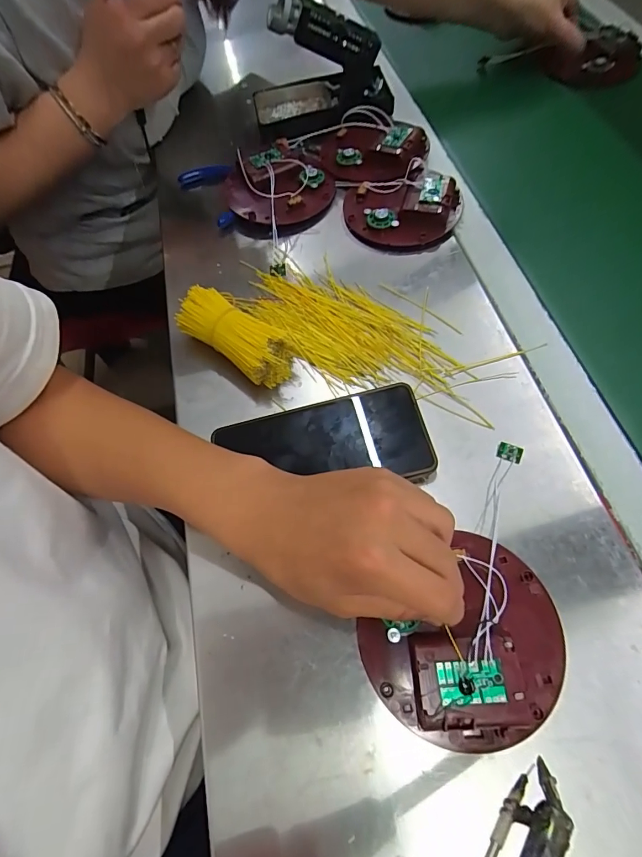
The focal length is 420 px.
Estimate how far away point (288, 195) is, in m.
0.435
